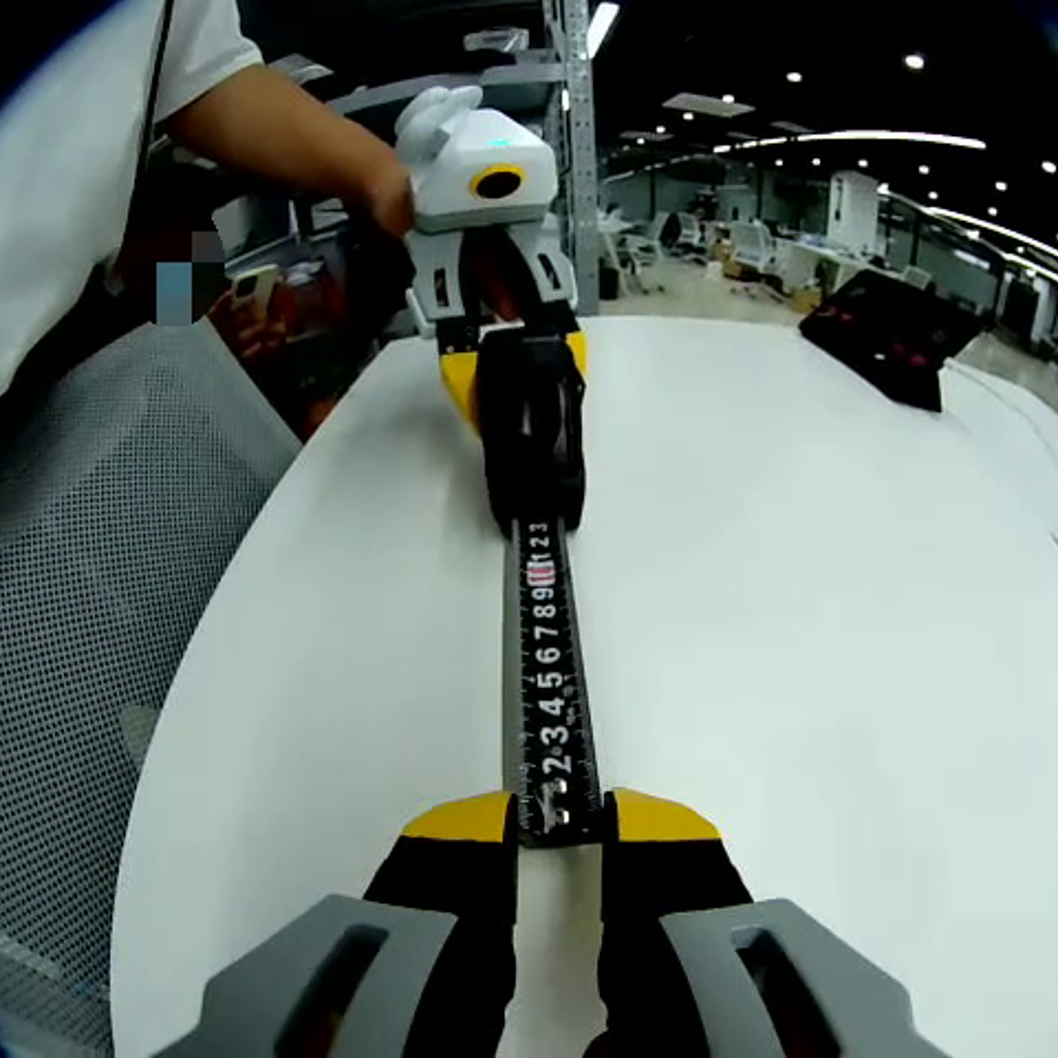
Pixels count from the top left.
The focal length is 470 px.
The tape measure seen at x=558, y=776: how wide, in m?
~0.022m
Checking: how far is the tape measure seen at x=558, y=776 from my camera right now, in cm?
~11.9cm
